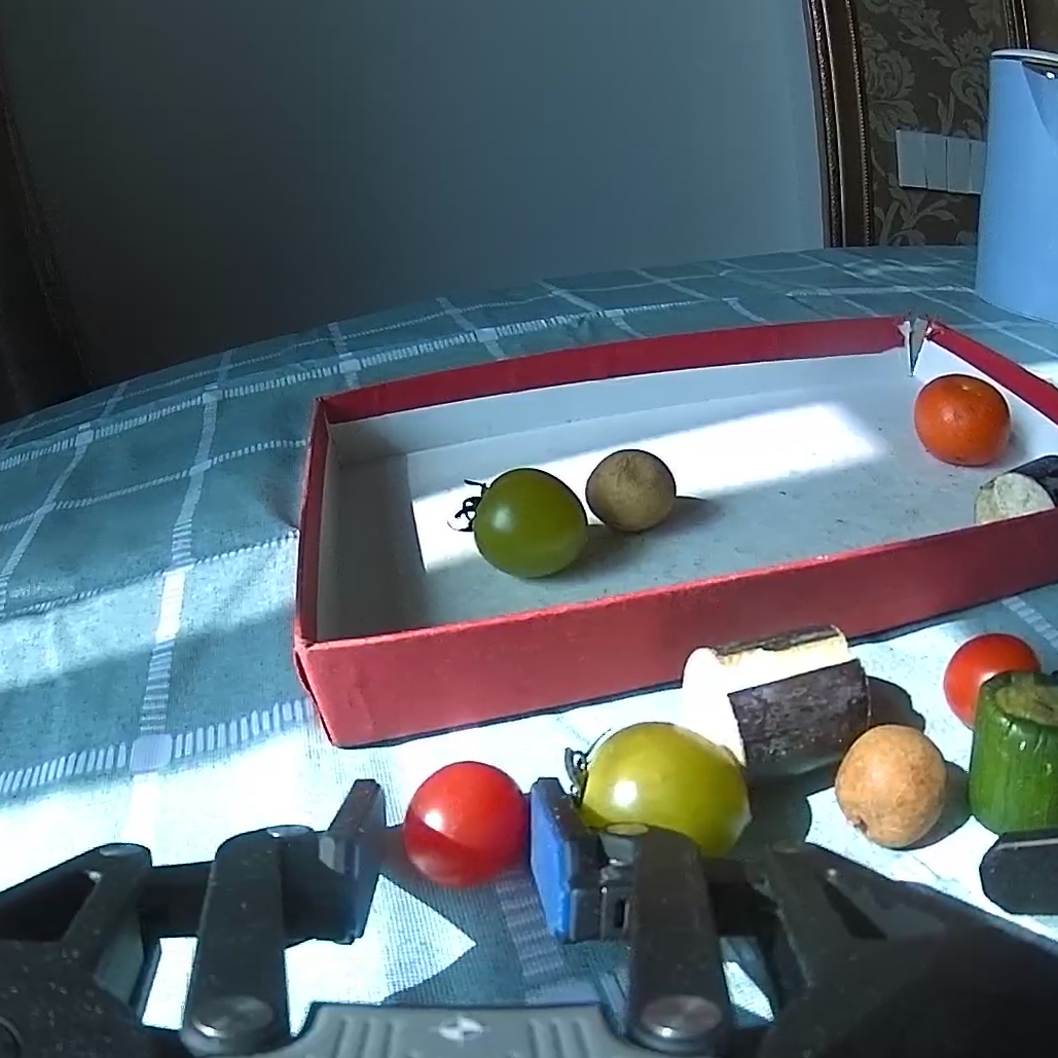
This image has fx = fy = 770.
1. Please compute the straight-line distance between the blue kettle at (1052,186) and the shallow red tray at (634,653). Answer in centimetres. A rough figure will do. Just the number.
58
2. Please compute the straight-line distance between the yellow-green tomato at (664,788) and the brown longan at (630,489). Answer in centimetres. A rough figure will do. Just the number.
13
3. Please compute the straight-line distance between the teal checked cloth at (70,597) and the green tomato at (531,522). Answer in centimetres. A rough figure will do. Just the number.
19
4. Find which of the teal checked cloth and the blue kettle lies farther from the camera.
blue kettle
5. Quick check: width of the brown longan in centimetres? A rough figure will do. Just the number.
3
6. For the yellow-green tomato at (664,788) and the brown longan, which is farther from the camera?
brown longan
